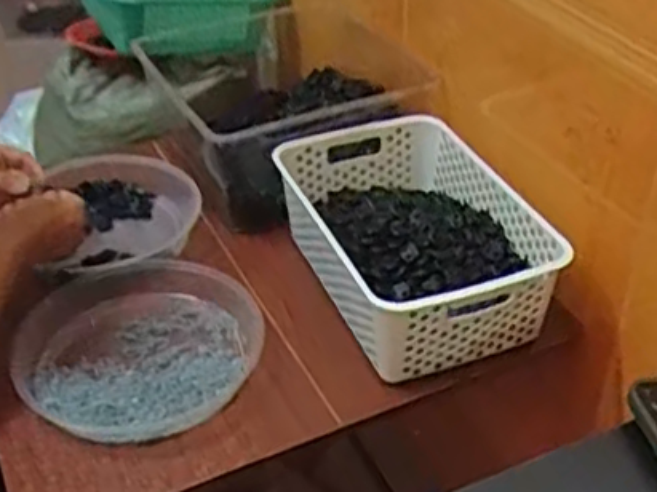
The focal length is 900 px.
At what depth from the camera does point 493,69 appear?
1.091 meters

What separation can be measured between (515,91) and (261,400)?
51.5cm

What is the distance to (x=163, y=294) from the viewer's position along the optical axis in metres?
0.982

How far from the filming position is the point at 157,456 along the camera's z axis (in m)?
0.804

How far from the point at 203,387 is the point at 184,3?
81.8 centimetres

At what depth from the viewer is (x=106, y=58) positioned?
1484 mm

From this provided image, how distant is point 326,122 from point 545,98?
27.3 centimetres

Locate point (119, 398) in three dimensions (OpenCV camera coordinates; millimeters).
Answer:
(-198, 144, 854)

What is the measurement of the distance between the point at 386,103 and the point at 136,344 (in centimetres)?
41.9

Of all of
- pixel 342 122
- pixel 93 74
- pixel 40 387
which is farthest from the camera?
pixel 93 74

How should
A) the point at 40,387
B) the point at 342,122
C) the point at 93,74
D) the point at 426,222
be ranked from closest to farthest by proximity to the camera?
the point at 40,387 < the point at 426,222 < the point at 342,122 < the point at 93,74

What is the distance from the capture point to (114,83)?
147.8 cm

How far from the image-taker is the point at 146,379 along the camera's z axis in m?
0.878

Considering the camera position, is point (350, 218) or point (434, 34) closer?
point (350, 218)

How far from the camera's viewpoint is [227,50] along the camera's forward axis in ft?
5.098

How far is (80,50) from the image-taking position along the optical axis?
1509 mm

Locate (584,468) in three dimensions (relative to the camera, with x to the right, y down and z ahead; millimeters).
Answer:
(156, 136, 546)

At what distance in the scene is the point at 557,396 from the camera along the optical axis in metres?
0.949

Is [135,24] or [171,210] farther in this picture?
[135,24]

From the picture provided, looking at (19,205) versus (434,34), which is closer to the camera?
(19,205)

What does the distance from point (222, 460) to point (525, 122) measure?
590mm

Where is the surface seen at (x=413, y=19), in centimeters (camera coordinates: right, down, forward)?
(10.6, -28.2, 112.2)

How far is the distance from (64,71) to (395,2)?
2.015 feet
